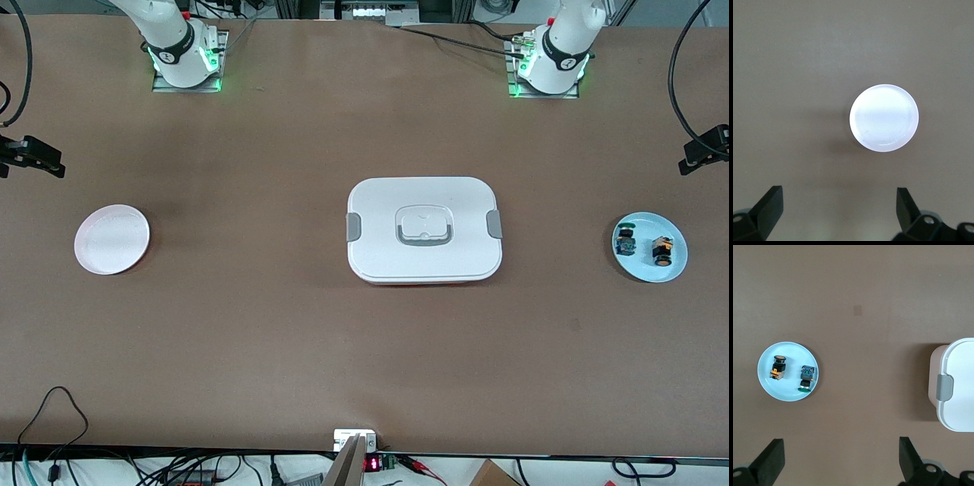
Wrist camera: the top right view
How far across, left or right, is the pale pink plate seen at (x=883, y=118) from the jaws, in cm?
Right 9.4 cm
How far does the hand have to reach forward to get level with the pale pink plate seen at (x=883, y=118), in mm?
375 mm
